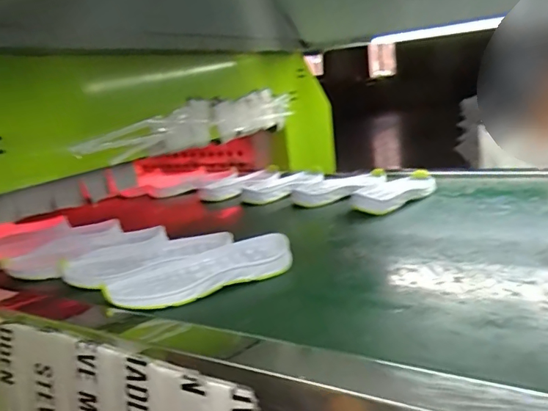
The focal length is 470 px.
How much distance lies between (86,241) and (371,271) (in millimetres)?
414

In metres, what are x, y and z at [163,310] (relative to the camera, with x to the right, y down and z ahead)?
(-0.113, 0.109, 0.486)

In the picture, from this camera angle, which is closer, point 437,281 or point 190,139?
point 437,281

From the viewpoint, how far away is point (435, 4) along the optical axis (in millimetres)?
1119

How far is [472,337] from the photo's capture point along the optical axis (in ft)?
1.230

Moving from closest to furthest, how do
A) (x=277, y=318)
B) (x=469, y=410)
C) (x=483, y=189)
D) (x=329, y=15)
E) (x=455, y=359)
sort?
(x=469, y=410), (x=455, y=359), (x=277, y=318), (x=483, y=189), (x=329, y=15)

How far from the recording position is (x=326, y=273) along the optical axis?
1.753ft

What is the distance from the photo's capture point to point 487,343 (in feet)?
1.199

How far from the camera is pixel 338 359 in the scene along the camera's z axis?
350mm

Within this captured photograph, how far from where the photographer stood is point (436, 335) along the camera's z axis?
381 millimetres

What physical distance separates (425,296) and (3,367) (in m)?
0.443

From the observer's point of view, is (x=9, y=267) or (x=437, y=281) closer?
(x=437, y=281)

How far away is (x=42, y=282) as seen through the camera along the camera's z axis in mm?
602

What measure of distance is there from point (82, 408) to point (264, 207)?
1.667ft

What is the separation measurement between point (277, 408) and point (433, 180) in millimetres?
644

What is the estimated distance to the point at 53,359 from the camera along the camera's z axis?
1.499ft

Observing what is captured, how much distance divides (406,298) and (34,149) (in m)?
0.452

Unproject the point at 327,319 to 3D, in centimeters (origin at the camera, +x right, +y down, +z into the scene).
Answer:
(5.0, 10.6, 43.7)

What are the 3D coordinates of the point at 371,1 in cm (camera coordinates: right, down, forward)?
(22.1, -46.2, 106.6)

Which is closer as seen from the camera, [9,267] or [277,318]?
[277,318]

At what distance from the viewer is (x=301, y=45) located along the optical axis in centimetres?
115.5

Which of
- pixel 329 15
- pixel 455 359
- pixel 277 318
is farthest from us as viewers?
pixel 329 15
